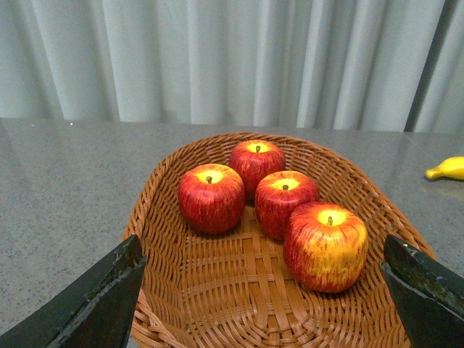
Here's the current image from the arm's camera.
What is the Euclidean distance from the gripper fingertips to the apple basket located at 159,188?

around 22cm

